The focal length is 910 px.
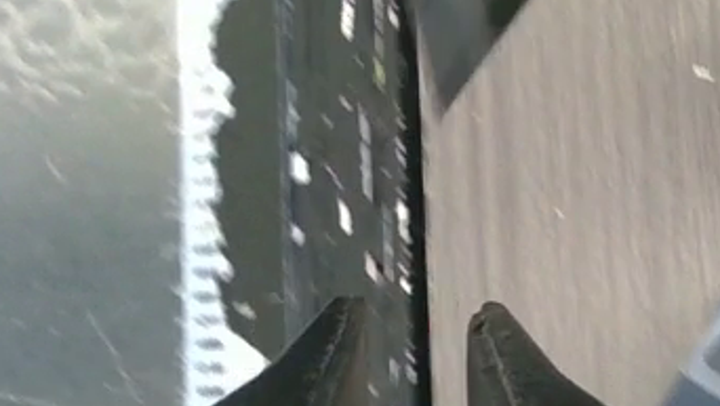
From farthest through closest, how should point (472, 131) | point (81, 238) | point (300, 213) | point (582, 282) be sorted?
1. point (81, 238)
2. point (300, 213)
3. point (472, 131)
4. point (582, 282)

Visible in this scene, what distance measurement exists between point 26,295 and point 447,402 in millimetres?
268

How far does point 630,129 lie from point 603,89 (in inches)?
0.74

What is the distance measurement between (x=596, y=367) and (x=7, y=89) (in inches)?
14.95

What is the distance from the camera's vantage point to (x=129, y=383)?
0.461 meters

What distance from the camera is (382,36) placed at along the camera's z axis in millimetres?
392

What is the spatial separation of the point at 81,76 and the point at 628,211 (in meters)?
0.312

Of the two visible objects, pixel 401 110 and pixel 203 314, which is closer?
pixel 401 110

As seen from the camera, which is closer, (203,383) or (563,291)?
(563,291)

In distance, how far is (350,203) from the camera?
0.394 m

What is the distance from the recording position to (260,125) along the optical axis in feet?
1.386

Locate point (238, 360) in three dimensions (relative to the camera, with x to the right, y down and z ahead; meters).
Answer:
(-0.054, 0.072, 0.420)

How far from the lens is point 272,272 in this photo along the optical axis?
41.2 centimetres

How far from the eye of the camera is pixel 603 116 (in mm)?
330

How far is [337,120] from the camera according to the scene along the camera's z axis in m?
0.401

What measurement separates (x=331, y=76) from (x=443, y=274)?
10.4 centimetres

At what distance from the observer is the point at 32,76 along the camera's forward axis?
1.725ft

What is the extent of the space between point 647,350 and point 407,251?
10.7 cm

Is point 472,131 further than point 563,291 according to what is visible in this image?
Yes

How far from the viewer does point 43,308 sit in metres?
0.503

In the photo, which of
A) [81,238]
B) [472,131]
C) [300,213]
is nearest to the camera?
[472,131]

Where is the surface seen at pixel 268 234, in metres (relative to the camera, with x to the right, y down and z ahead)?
(-0.040, 0.014, 0.415)

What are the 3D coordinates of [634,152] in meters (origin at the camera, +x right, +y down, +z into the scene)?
(0.099, -0.018, 0.322)
